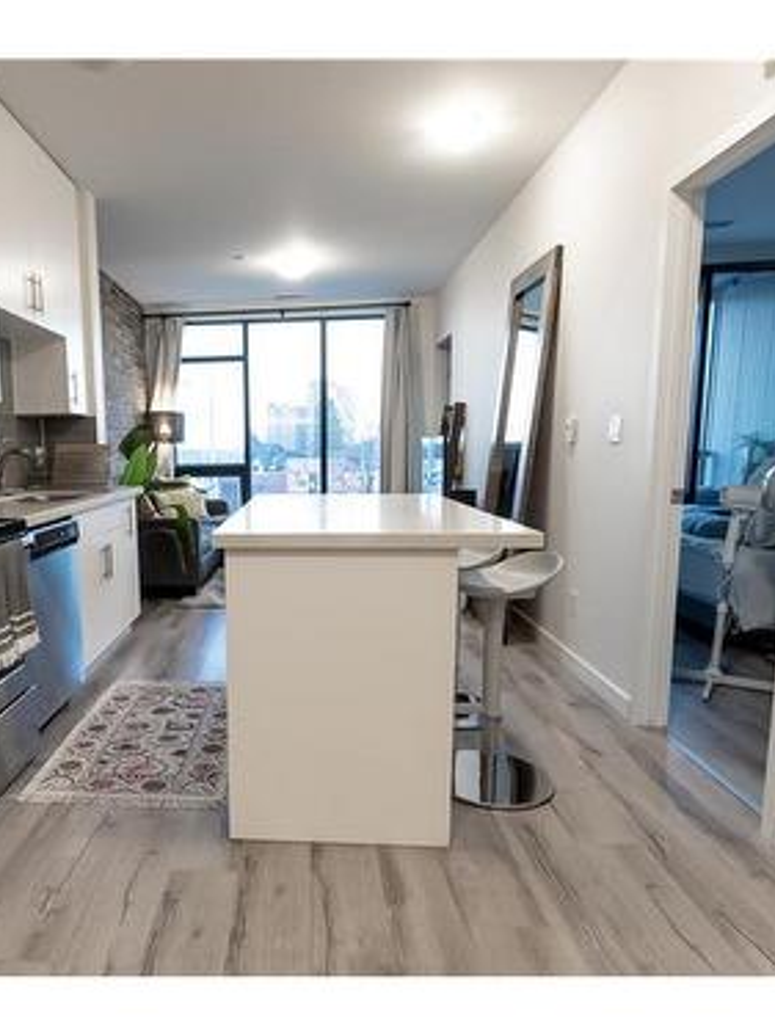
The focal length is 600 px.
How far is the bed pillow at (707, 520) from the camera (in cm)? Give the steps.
Edge pixels: (680, 517), (727, 527)
Actual size: about 30.8 cm
Apparent size = sqrt((727 - 680)^2 + (527 - 517)^2) = 48 px
Distance = focal length * actual size / apparent size = 600 * 30.8 / 48 = 385.0 cm
